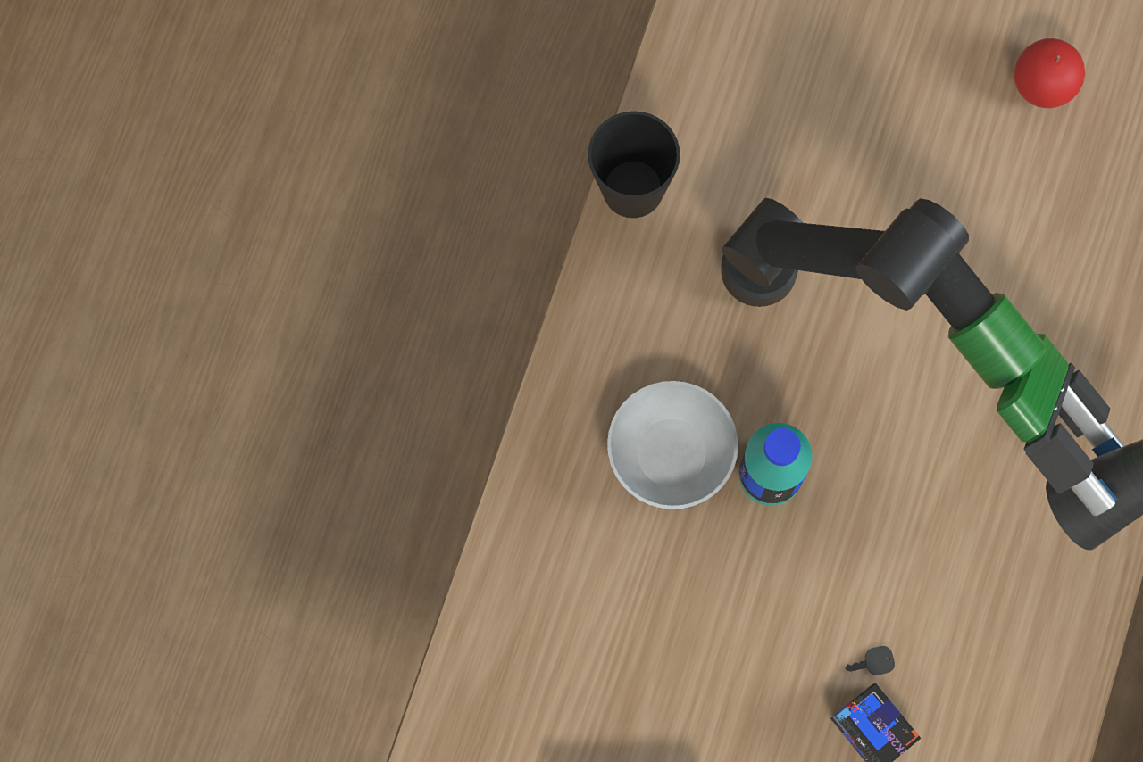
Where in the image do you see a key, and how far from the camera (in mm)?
(875, 661), 1752 mm

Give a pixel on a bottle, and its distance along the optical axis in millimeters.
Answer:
(775, 464), 1669 millimeters

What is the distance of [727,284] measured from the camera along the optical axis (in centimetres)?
181.6

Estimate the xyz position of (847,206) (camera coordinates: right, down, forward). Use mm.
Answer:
(258, -163, 1850)

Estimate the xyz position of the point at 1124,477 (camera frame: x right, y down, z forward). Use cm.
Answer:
(44.6, 7.8, 159.6)

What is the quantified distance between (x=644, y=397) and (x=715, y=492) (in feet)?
0.361

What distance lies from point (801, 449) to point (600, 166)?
0.335 meters

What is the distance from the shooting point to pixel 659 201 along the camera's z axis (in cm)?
182.3

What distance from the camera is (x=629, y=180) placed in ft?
6.092

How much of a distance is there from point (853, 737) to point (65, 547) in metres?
1.148

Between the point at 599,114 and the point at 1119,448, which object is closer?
the point at 1119,448

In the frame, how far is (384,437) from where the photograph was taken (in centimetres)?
246.6

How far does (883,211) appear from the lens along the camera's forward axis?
6.065 ft

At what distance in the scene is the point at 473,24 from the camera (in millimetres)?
2587

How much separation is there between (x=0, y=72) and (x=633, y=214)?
1129 millimetres

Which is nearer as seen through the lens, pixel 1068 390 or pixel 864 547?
pixel 1068 390

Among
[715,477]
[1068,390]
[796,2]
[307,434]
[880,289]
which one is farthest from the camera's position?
[307,434]

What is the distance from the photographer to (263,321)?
2503 millimetres

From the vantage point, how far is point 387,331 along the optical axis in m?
2.496
